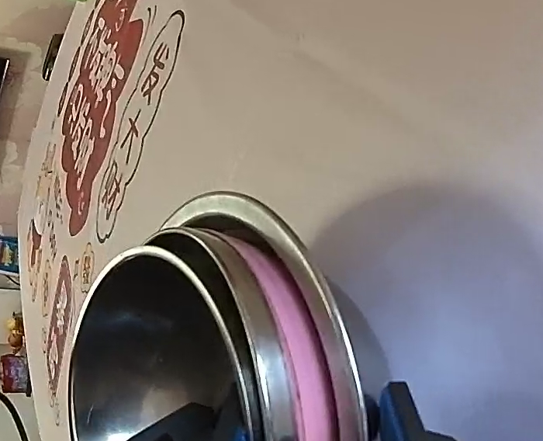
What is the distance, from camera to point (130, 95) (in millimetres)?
414

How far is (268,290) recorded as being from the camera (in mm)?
112

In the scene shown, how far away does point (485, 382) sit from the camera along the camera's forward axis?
118 millimetres

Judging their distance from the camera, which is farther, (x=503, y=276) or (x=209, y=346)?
(x=209, y=346)

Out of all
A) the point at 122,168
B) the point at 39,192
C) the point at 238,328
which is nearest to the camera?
the point at 238,328

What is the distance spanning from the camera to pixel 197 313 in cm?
15.7

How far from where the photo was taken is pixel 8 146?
2.206 m

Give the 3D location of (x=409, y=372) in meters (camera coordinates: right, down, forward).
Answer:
(0.043, 0.048, 0.140)

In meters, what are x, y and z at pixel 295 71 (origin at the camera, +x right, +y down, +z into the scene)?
(0.010, -0.069, 0.212)

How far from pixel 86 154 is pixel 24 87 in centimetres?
193.6

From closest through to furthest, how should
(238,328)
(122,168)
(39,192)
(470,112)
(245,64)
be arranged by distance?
(238,328) → (470,112) → (245,64) → (122,168) → (39,192)

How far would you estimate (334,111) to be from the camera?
186 mm

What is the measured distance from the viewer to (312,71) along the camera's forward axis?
0.202 meters

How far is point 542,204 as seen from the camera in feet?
0.369

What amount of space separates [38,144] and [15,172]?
162.0 centimetres

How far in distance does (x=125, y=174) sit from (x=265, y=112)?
20.6 cm

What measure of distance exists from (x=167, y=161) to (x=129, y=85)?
0.154 meters

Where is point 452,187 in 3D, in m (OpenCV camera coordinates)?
(0.055, -0.011, 0.137)

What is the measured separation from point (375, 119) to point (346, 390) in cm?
10.2

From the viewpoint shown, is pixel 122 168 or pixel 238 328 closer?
pixel 238 328

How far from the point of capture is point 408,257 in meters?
0.148

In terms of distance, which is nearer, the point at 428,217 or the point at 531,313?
the point at 531,313

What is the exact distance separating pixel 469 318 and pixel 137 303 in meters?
0.110
